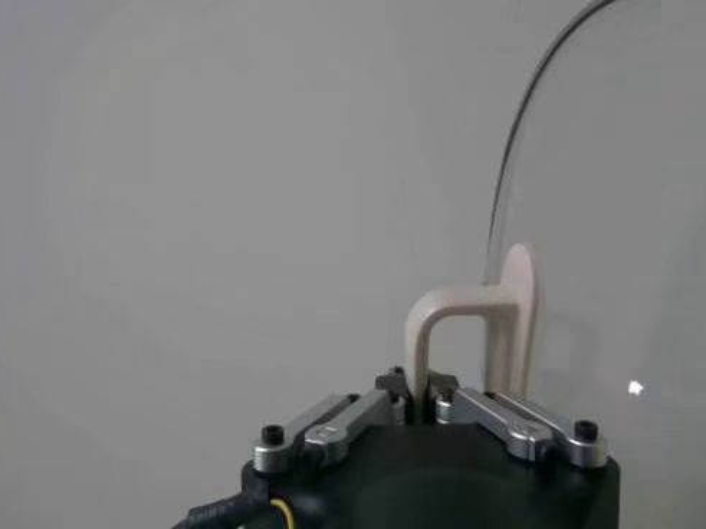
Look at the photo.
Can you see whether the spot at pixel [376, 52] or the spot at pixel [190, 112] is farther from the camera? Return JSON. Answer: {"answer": "spot at pixel [190, 112]"}
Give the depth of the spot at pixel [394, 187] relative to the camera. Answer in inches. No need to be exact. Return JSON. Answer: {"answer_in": 21}
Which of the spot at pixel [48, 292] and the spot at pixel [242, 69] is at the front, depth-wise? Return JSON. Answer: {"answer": "spot at pixel [242, 69]"}
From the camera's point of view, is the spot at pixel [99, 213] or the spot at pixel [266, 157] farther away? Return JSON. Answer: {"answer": "spot at pixel [99, 213]"}
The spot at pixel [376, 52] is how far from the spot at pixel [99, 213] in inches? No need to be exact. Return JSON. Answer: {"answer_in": 17}
